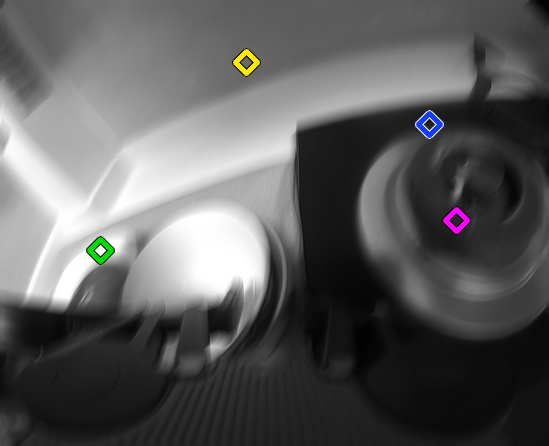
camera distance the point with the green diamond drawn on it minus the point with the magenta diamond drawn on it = 16.9 cm.
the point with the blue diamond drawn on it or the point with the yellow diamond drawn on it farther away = The point with the yellow diamond drawn on it.
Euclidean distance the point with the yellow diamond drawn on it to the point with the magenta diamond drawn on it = 34.8 cm.
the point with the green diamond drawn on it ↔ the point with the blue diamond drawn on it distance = 43.8 cm.
